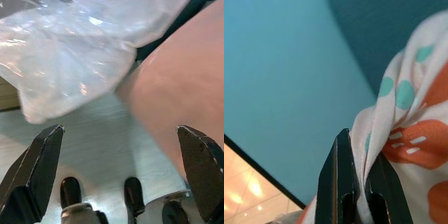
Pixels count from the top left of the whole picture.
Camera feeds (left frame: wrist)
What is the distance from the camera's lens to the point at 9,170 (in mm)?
74

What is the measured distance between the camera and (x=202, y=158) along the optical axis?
87 millimetres

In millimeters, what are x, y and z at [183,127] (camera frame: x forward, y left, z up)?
(112, -42, -9)

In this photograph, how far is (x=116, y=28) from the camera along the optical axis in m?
0.235

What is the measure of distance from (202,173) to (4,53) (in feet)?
0.654

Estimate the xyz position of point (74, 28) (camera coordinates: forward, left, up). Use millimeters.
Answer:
(216, 43, 96)

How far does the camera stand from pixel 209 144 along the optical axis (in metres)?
0.087

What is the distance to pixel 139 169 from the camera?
2.243 ft

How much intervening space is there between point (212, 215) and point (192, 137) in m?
0.036

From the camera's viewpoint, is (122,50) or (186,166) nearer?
(186,166)

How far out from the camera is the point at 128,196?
2.056 feet

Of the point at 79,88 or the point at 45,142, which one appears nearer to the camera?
the point at 45,142

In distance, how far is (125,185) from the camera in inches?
25.63

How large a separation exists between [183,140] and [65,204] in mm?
549

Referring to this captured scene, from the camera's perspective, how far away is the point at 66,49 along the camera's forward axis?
0.661 ft

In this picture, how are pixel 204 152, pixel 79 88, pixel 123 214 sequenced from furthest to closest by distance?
pixel 123 214 → pixel 79 88 → pixel 204 152
